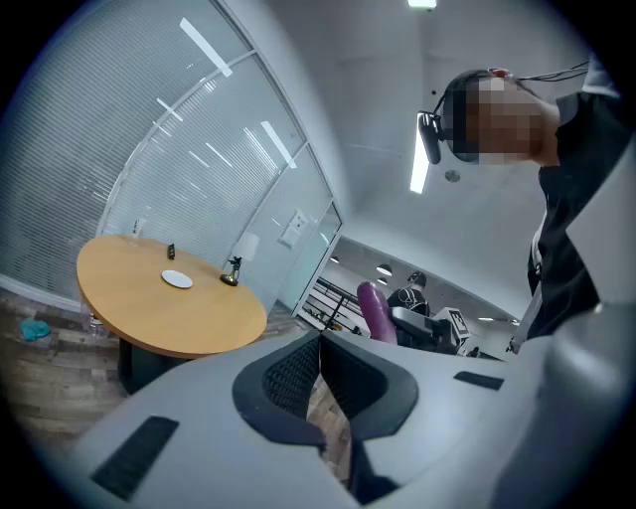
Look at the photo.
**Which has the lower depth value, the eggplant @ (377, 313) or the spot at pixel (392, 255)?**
eggplant @ (377, 313)

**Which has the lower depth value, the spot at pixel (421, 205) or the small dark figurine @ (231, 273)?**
small dark figurine @ (231, 273)

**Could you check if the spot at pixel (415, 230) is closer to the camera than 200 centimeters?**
No

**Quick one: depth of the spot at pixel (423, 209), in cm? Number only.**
237.6

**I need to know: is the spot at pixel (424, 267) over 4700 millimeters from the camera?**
No

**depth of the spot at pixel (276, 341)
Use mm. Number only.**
88

